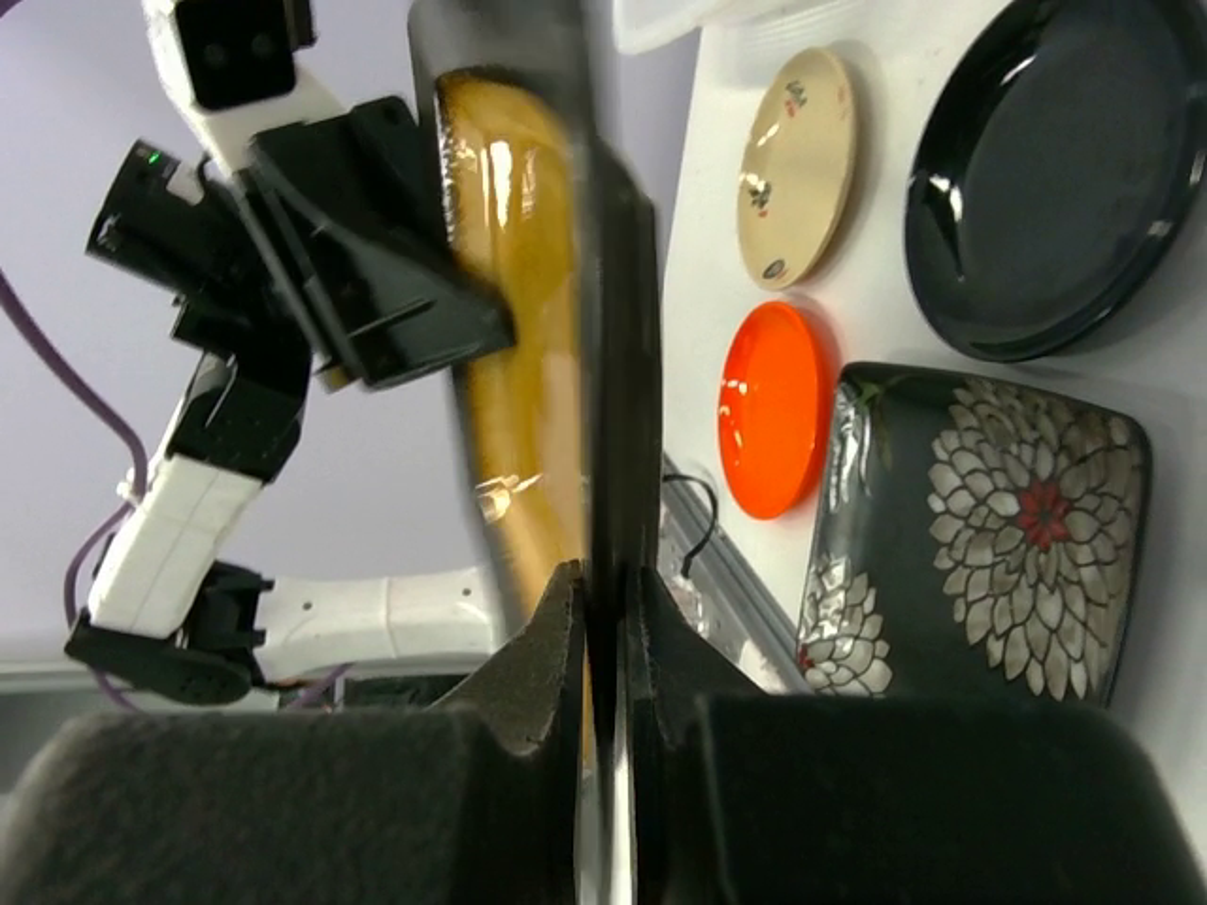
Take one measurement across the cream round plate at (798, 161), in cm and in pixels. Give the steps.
True size ~ 14.9 cm
Opposite edges: (773, 288), (821, 50)
Size in the image = sqrt((821 - 773)**2 + (288 - 50)**2) = 243 px
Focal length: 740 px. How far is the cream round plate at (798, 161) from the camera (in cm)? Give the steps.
Distance = focal length * true size / size in the image = 740 * 14.9 / 243 = 45.4 cm
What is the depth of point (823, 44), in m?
0.478
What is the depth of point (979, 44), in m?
0.319
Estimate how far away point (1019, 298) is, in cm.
30.9
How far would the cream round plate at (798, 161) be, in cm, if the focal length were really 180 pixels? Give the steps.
Distance = focal length * true size / size in the image = 180 * 14.9 / 243 = 11.0 cm
